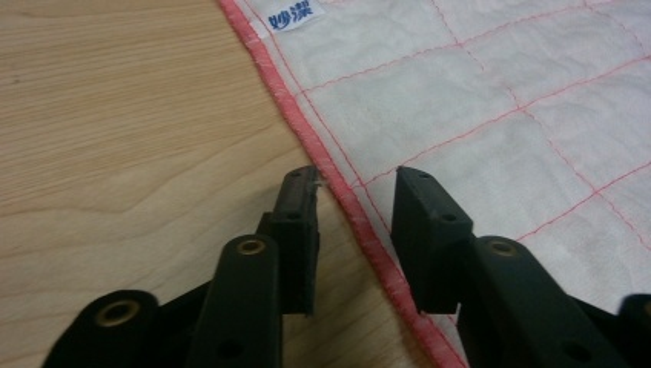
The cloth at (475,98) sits 15.0 cm from the camera.
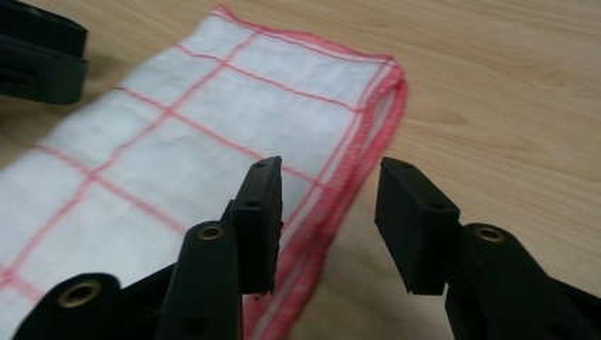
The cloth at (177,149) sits 14.0 cm from the camera.
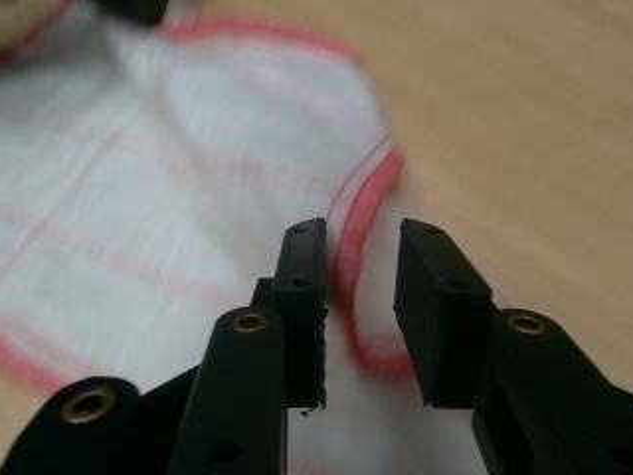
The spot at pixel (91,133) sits 19.4 cm from the camera.
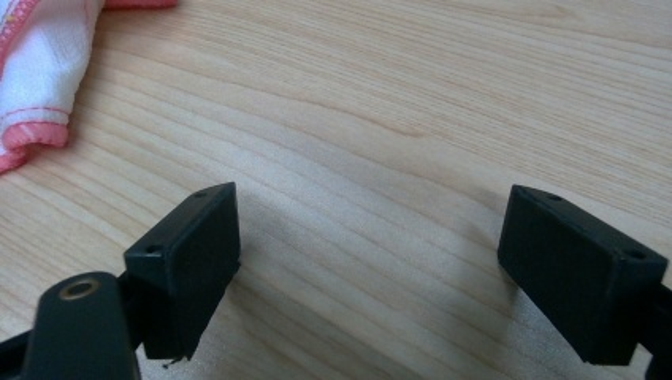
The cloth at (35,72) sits 11.7 cm from the camera.
